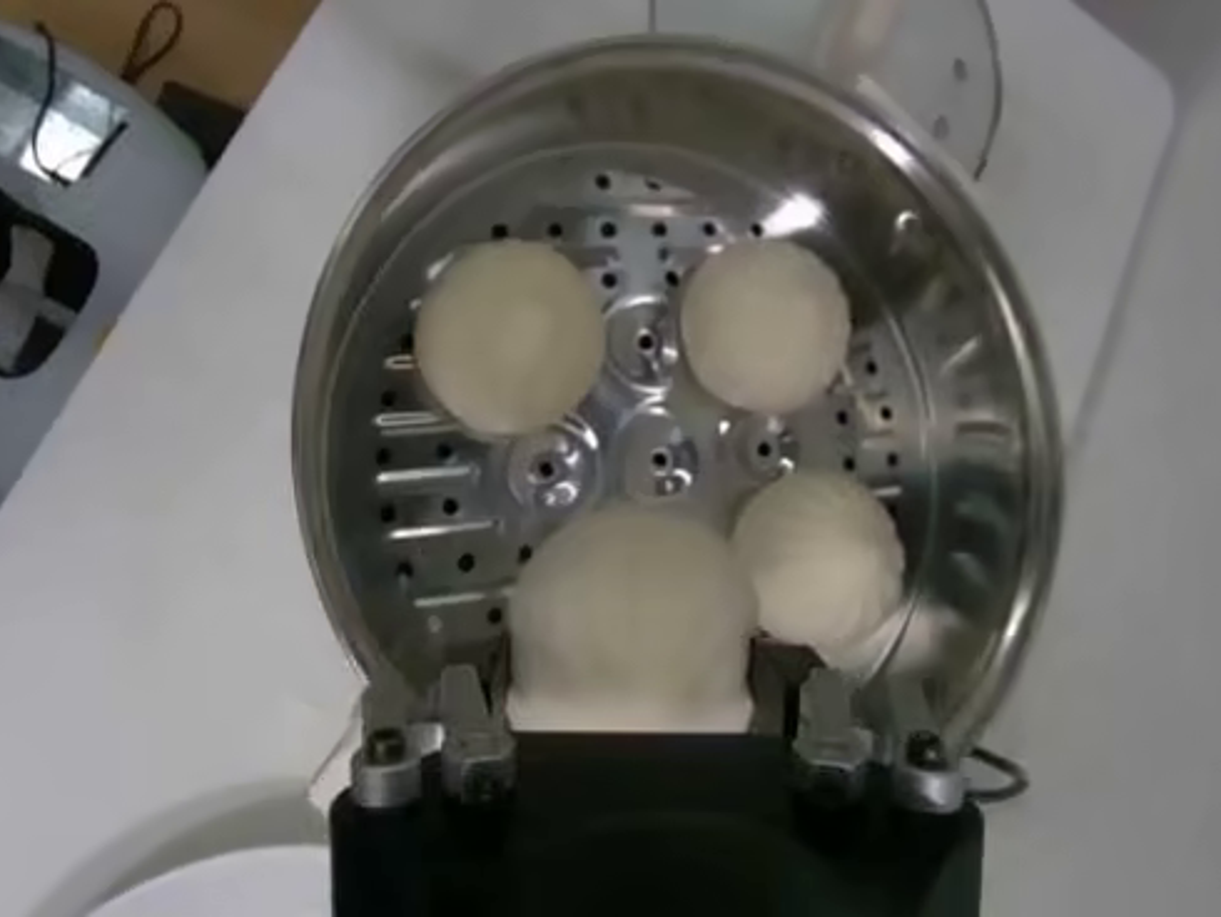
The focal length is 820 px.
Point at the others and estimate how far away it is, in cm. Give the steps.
Position in the image: (509, 337)
Edges: (509, 240), (509, 434)
Size in pixels = 434 - 240 = 194 px
True size ≈ 7.9 cm
Distance from the camera = focal length · true size / size in pixels = 820 · 7.9 / 194 = 33.4 cm
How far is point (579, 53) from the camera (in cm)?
28.7
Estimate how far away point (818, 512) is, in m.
0.335
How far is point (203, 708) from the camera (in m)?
0.429
